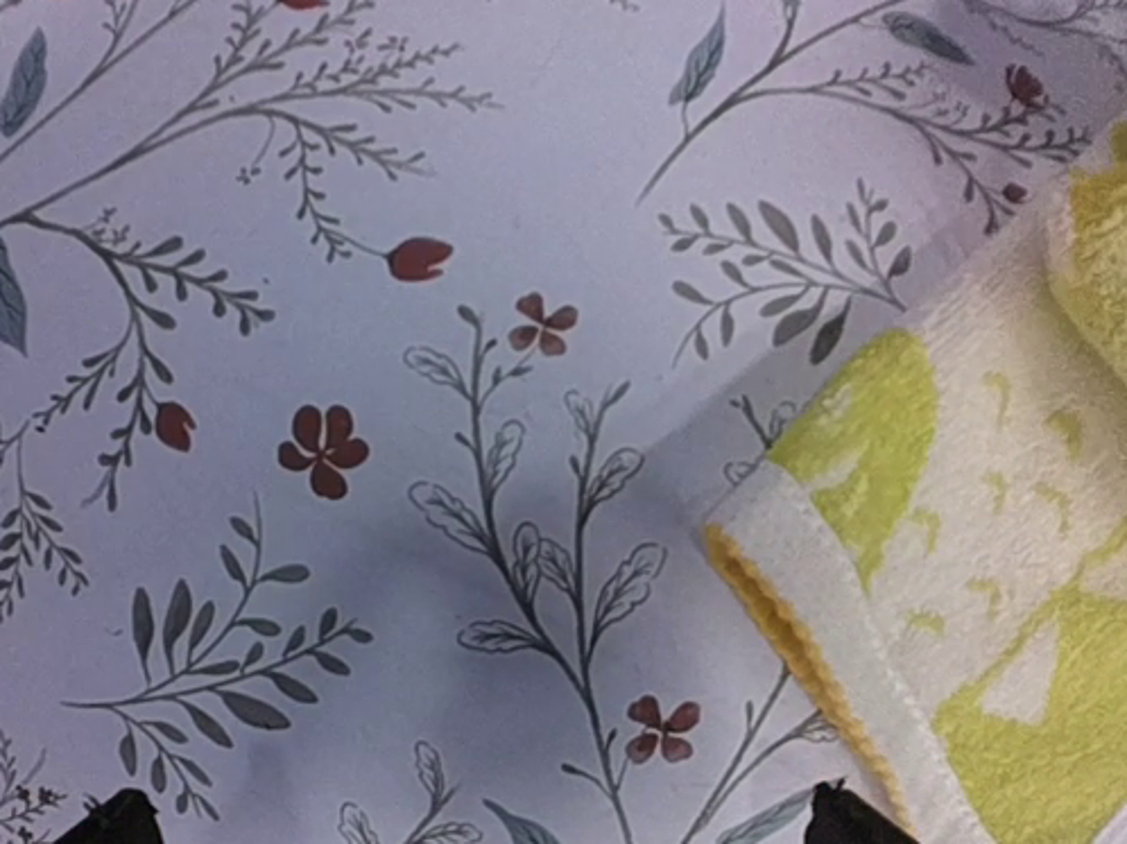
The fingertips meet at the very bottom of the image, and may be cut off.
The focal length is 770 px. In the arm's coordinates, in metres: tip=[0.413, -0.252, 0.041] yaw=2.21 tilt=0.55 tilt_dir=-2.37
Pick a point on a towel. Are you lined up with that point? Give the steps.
Towel: pixel (965, 544)
Where the gripper would land: (501, 762)
Offset right in the image ≈ 0.085 m
Offset up in the image ≈ 0.038 m
Image right, in the arm's axes = (cos(yaw), sin(yaw)) = (cos(2.21), sin(2.21)) = (-0.597, 0.803)
Image up, in the arm's axes = (-sin(yaw), cos(yaw)) = (-0.803, -0.597)
Move = offset right · image right + offset up · image up = 0.085 · (-0.597, 0.803) + 0.038 · (-0.803, -0.597) = (-0.081, 0.046) m
Target = tip + move = (0.413, -0.252) + (-0.081, 0.046) = (0.332, -0.206) m
Distance to move = √((-0.081)² + 0.046²) = 0.093 m
Lined up (within 0.02 m)? 0.093 ≥ 0.02, so no
